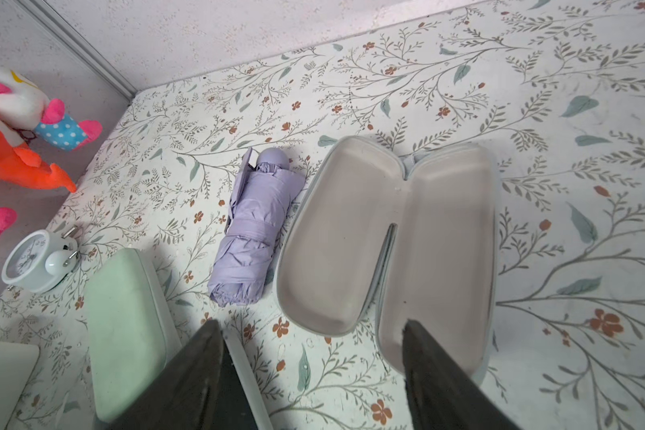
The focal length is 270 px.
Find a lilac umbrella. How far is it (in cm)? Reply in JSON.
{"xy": [268, 187], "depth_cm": 30.3}
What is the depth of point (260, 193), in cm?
30.0
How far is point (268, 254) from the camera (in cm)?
27.9
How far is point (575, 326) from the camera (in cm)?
18.6
